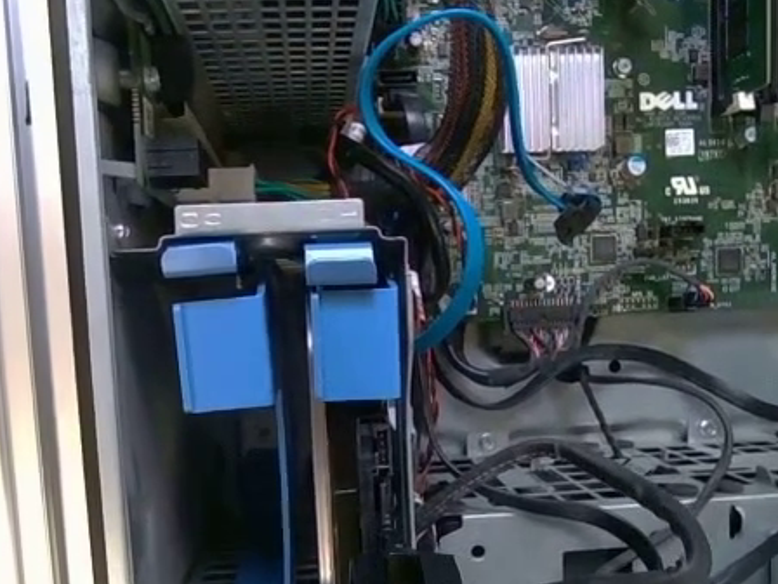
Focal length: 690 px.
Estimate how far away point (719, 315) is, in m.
0.317
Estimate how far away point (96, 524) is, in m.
0.153
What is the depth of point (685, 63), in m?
0.295
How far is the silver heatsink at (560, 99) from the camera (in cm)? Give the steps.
Actual size ≈ 4.5 cm
Endpoints: (560, 44), (560, 152)
Size in pixels = 152 − 44 = 108 px
Depth = focal length × actual size ÷ size in pixels = 690 × 4.5 ÷ 108 = 28.8 cm
